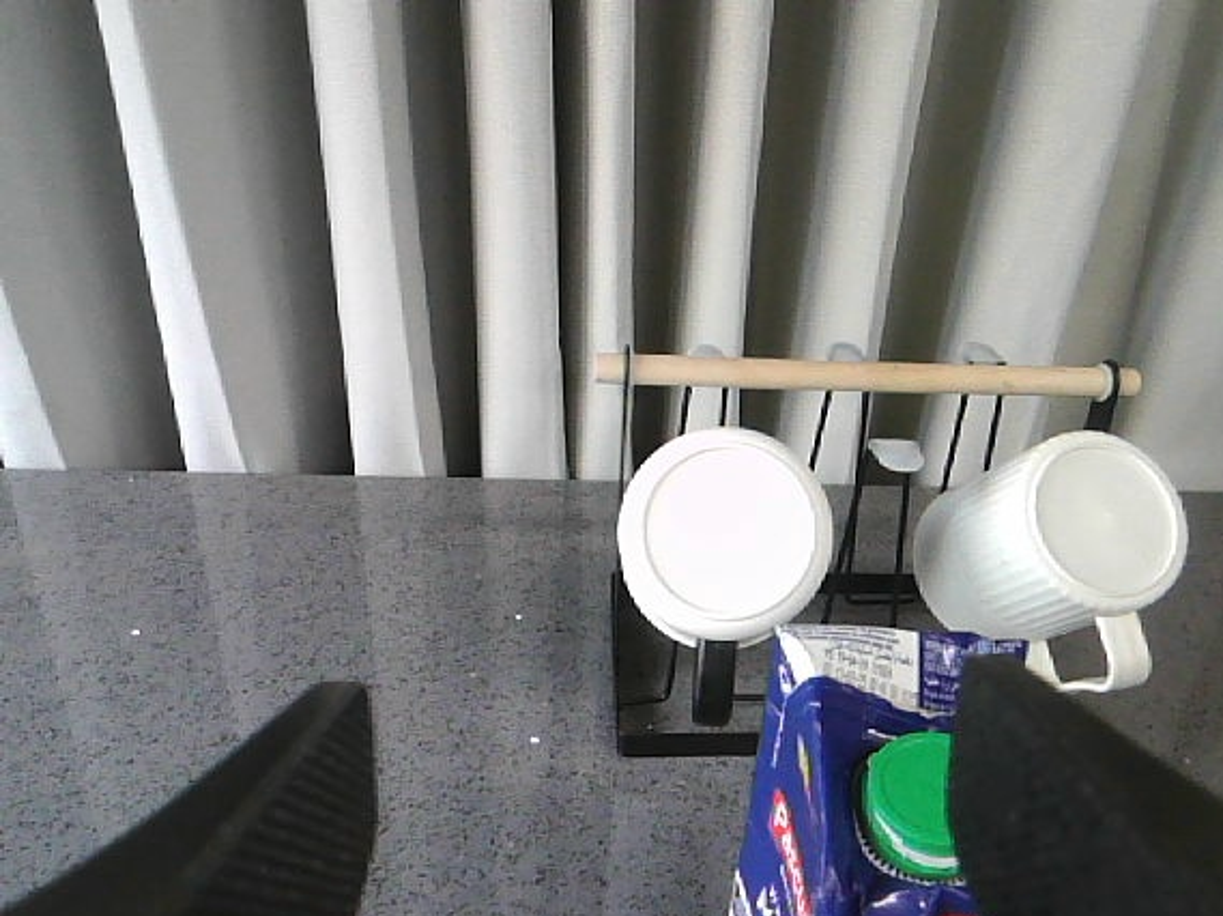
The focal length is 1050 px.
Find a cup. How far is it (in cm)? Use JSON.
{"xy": [1067, 538], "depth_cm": 41.9}
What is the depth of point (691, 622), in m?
0.41
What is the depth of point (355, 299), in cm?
63.3
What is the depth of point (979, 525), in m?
0.45
